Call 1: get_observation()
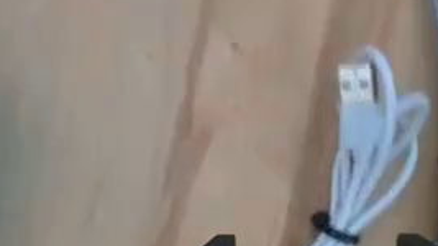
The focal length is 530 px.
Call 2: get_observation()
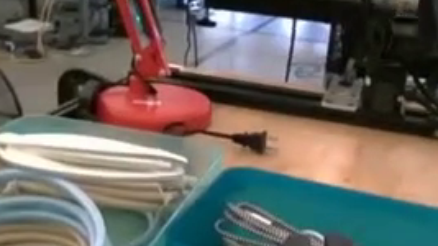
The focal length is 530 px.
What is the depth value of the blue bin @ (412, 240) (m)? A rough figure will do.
0.36 m

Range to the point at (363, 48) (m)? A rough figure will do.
0.73 m

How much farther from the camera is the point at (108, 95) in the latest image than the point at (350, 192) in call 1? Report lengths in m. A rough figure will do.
0.51 m

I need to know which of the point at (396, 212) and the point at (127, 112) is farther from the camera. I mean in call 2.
the point at (127, 112)

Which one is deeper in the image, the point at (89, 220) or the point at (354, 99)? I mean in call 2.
the point at (354, 99)

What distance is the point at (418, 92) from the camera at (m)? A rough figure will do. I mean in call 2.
0.73 m

